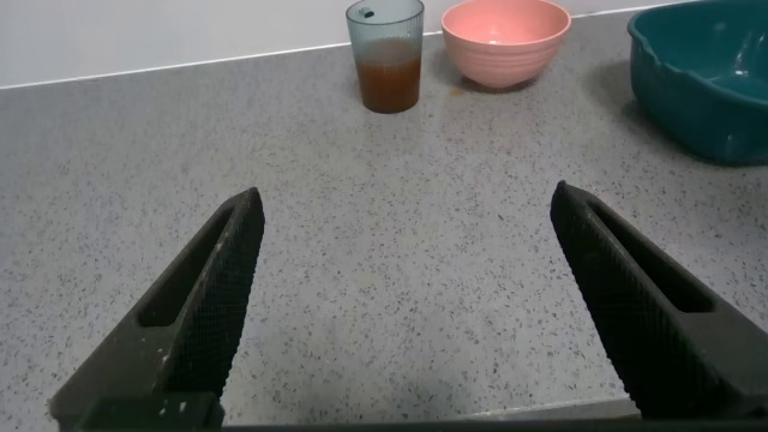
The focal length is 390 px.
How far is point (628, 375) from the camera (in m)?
0.085
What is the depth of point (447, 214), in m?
0.347
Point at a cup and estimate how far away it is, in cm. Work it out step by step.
Pixel: (387, 54)
Opposite edges: (354, 57), (420, 57)
Span in the image = 420 - 354 = 66 px
Physical span ~ 7.3 cm
Distance = focal length * physical span / span in the image = 390 * 7.3 / 66 = 43.1 cm
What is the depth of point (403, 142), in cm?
42.6
